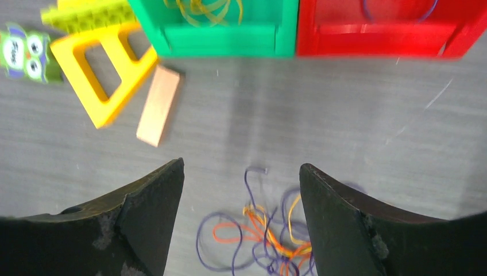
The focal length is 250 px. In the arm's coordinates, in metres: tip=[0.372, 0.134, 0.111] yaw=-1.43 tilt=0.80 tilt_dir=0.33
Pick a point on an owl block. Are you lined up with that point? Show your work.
Owl block: pixel (27, 60)
Where the gripper would land if lowered vertically: (261, 145)
Offset right in the image ≈ -0.243 m
Offset up in the image ≈ 0.086 m
Image right, in the arm's axes = (cos(yaw), sin(yaw)) = (cos(-1.43), sin(-1.43)) = (0.140, -0.990)
Image up, in the arm's axes = (-sin(yaw), cos(yaw)) = (0.990, 0.140)
Move = offset right × image right + offset up × image up = -0.243 × (0.140, -0.990) + 0.086 × (0.990, 0.140) = (0.051, 0.253) m
New position = tip + move = (0.372, 0.134) + (0.051, 0.253) = (0.423, 0.387) m
Distance to move = √(0.051² + 0.253²) = 0.258 m
Lined up (within 0.02 m)? 0.258 ≥ 0.02, so no
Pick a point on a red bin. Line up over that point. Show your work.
Red bin: pixel (428, 29)
Where the gripper would land if lowered vertically: (261, 145)
Offset right in the image ≈ 0.121 m
Offset up in the image ≈ 0.090 m
Image right, in the arm's axes = (cos(yaw), sin(yaw)) = (cos(-1.43), sin(-1.43)) = (0.140, -0.990)
Image up, in the arm's axes = (-sin(yaw), cos(yaw)) = (0.990, 0.140)
Move = offset right × image right + offset up × image up = 0.121 × (0.140, -0.990) + 0.090 × (0.990, 0.140) = (0.106, -0.107) m
New position = tip + move = (0.372, 0.134) + (0.106, -0.107) = (0.478, 0.027) m
Distance to move = √(0.106² + (-0.107)²) = 0.151 m
Lined up before the move (within 0.02 m)? 0.151 ≥ 0.02, so no
